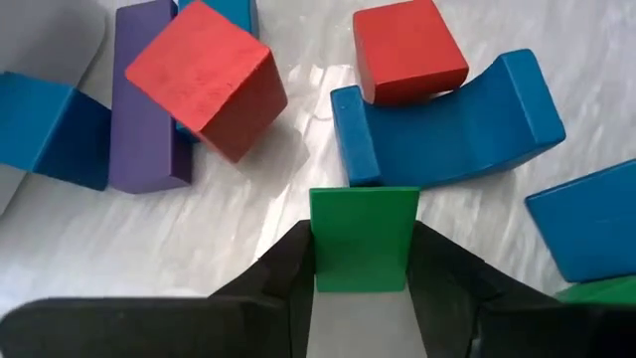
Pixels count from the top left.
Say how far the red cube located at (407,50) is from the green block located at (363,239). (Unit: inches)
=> 2.5
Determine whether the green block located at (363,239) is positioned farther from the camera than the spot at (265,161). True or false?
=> false
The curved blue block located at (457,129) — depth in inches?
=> 4.2
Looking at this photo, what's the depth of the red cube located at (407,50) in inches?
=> 4.1
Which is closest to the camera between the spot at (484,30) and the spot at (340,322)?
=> spot at (340,322)
